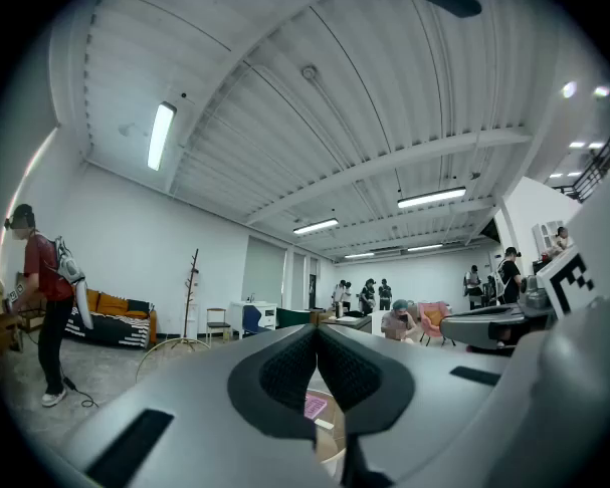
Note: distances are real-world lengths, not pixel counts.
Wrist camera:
- Please give distance of the spot at (293, 162) from the spot at (180, 315). A rough figure will do.
- 342 centimetres
- closer one? the spot at (231, 181) / the spot at (413, 198)
- the spot at (413, 198)
- How much distance separates the camera from the spot at (180, 315)? A rough figure will do.
- 233 centimetres
- The spot at (293, 162) is how far from the camera? A rough figure will do.
- 205 centimetres
- Which is nearer in depth, the spot at (362, 326) or the spot at (310, 262)?
- the spot at (362, 326)
- What's the camera's distance to the spot at (217, 166)? A rough figure will do.
- 210 centimetres
